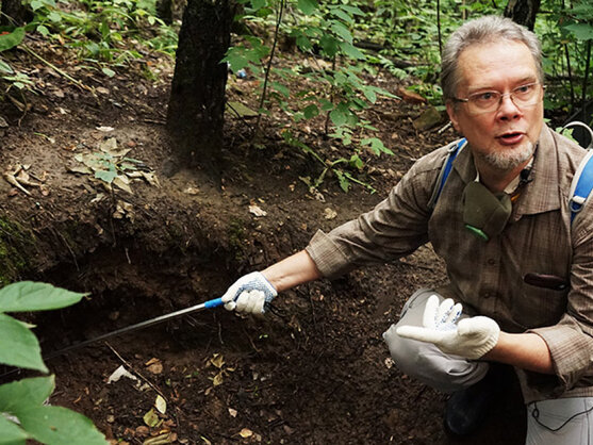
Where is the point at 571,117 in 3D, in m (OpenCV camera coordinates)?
(1.85, -0.70, 4.35)

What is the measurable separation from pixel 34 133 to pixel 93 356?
115 cm

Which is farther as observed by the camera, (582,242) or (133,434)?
(133,434)

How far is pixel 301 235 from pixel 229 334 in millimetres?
631

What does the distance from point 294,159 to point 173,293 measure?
1077mm

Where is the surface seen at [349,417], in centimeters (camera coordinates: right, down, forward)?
(25, 92, 305)

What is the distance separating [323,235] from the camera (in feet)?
8.74

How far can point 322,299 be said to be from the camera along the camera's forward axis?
3324 mm

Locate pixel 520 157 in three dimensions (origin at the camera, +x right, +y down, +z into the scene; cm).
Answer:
(74, -22, 214)

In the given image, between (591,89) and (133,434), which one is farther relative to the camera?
(591,89)

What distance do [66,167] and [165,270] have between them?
27.0 inches

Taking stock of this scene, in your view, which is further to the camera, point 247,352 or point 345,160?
point 345,160

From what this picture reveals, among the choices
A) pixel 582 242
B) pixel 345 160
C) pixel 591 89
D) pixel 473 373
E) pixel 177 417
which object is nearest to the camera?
pixel 582 242

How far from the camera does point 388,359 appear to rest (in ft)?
10.6

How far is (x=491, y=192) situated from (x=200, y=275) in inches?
62.5

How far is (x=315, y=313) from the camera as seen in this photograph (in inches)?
129

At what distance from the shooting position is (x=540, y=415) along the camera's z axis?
94.7 inches

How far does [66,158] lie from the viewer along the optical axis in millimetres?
3174

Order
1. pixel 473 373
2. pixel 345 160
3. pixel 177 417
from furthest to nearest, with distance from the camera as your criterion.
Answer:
pixel 345 160
pixel 177 417
pixel 473 373

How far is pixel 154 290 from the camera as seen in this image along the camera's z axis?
327 cm

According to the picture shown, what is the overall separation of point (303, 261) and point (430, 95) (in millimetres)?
2757

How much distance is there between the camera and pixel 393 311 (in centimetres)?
337

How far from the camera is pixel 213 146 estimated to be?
350cm
